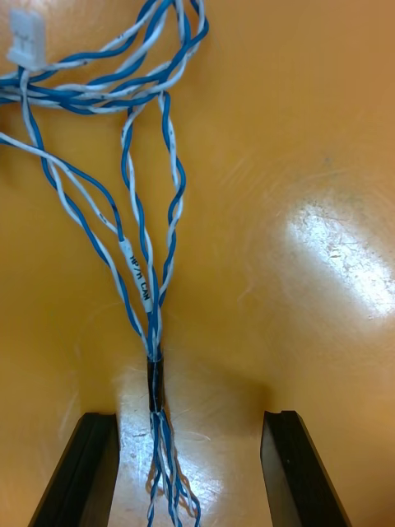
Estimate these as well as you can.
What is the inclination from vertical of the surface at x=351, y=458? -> 90 degrees
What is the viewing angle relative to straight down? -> 20 degrees
